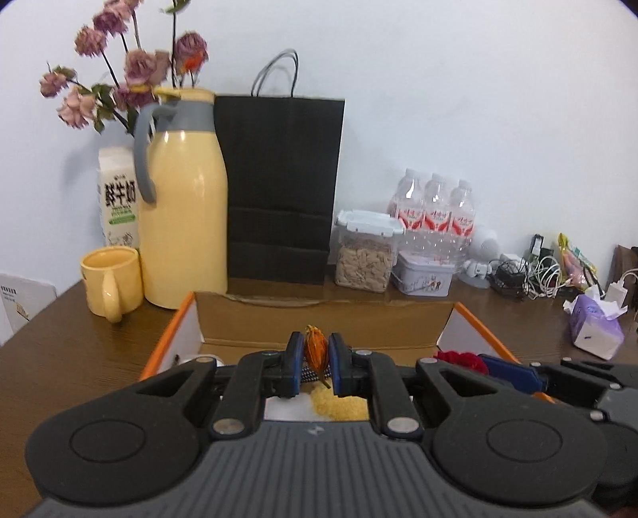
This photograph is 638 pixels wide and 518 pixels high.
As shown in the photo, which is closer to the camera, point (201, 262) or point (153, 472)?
point (153, 472)

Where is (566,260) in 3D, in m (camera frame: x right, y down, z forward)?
(0.677, -0.015, 0.598)

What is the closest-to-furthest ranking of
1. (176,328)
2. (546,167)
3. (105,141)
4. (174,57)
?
1. (176,328)
2. (174,57)
3. (105,141)
4. (546,167)

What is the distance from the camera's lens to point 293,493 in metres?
0.040

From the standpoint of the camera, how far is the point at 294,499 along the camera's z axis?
0.128 feet

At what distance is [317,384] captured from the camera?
0.738 ft

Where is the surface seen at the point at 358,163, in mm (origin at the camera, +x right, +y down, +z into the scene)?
(84, -210, 580)

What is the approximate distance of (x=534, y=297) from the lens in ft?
1.898

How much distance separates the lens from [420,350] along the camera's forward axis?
0.366 metres

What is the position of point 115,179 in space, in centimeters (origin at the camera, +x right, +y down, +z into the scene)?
(-33.7, -14.6, 40.0)

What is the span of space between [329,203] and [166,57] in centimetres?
36.8

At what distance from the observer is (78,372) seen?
237 mm

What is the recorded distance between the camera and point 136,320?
0.352 m

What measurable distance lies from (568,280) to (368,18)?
789 millimetres

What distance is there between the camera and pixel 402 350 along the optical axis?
1.193ft

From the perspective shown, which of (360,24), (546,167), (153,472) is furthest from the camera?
(546,167)

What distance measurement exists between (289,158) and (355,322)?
28.9 centimetres

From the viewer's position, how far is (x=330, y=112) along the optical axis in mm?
436

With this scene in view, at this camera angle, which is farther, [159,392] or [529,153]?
[529,153]

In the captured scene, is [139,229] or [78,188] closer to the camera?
[139,229]

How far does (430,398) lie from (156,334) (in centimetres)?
35.5

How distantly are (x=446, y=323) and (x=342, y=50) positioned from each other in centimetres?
54.5

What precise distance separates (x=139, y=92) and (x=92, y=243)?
18.40 inches
